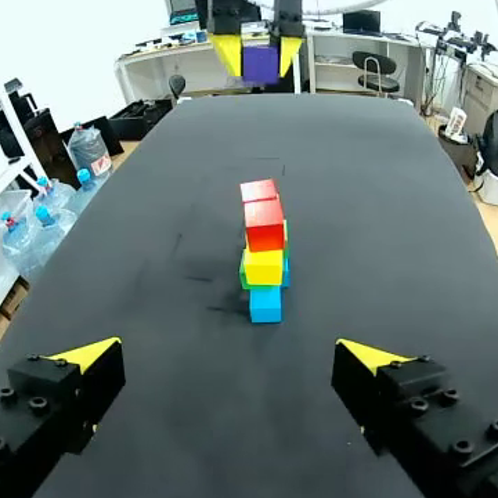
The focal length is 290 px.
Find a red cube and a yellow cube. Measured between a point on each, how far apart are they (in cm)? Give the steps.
Red cube: at (263, 216), depth ~ 23.2 cm
Yellow cube: at (263, 266), depth ~ 24.1 cm
Offset across the image ~ 4.1 cm
Depth offset = 24.1 - 23.2 = 0.9 cm
Distance = sqrt(offset across the image**2 + depth offset**2) = sqrt(4.1**2 + 0.9**2) = 4.2 cm
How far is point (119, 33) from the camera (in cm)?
237.2
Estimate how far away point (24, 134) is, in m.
1.246
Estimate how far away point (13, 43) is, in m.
1.385
